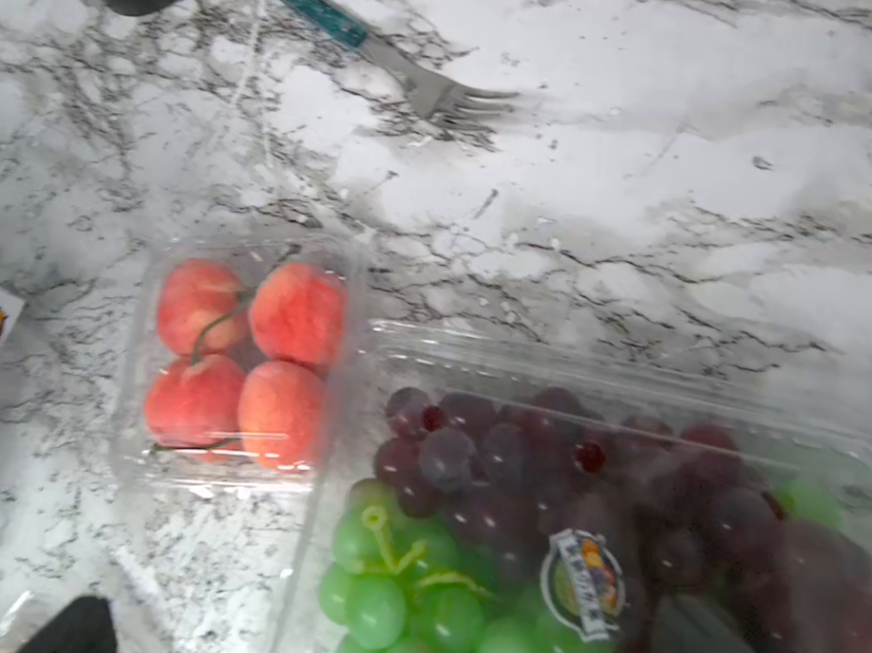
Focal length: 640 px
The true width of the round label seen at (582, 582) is 2 centimeters.
